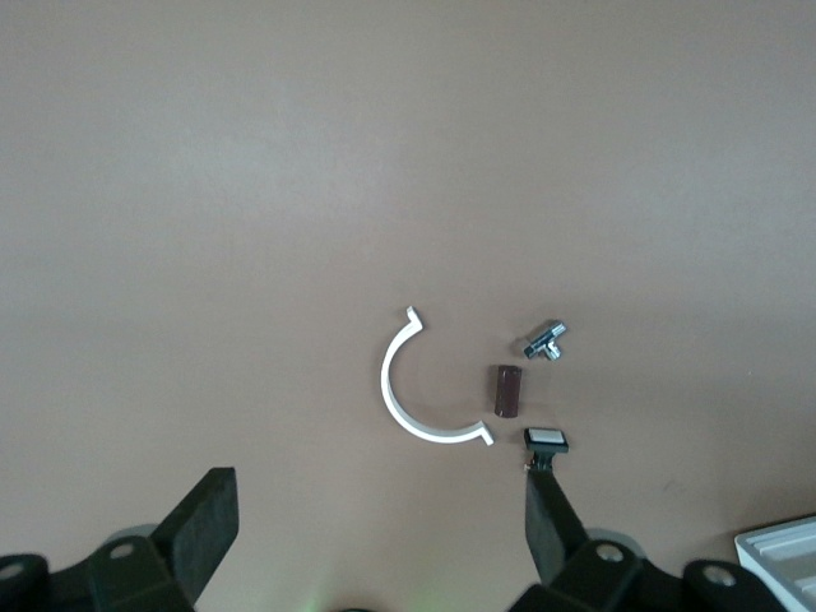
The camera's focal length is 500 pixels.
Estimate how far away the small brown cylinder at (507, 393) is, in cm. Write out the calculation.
True span ≈ 6.3 cm
Edges: (506, 417), (510, 366)
Apparent span = √((510 − 506)² + (417 − 366)²) = 51 px
Distance = focal length × true span / apparent span = 500 × 6.3 / 51 = 61.8 cm
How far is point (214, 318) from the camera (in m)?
0.632
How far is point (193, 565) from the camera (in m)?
0.123
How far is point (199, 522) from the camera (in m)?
0.124
